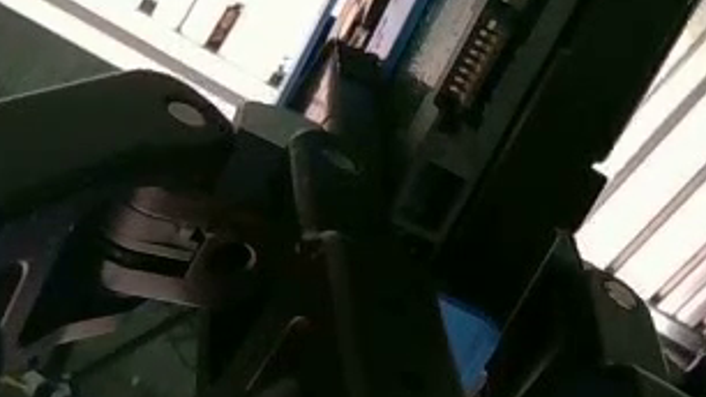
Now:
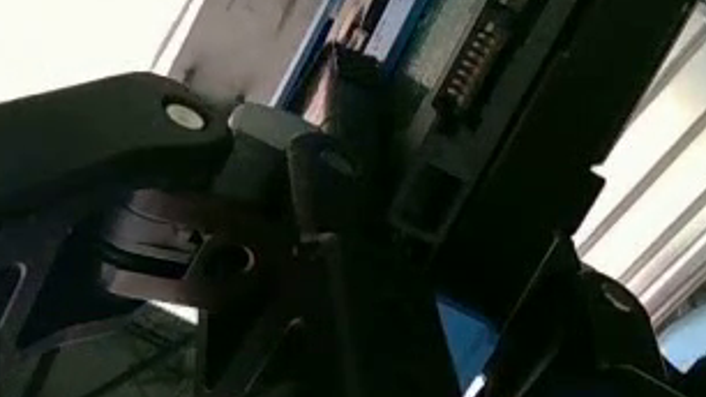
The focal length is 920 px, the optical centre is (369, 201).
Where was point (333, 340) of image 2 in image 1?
on the gripper
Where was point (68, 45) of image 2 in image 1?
out of view
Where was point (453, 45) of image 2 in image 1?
moved
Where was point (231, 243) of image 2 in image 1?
on the gripper
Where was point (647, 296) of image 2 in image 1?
out of view
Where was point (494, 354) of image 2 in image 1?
moved
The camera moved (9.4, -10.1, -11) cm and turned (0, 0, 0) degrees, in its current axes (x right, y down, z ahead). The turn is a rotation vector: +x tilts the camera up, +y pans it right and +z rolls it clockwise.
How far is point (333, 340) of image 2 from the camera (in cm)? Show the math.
In image 1: it moves with the camera, so can't triangulate
Estimated depth ≈ 8.4 cm
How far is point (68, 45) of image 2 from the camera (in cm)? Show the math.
In image 1: out of view, so can't triangulate
Estimated depth ≈ 54.6 cm
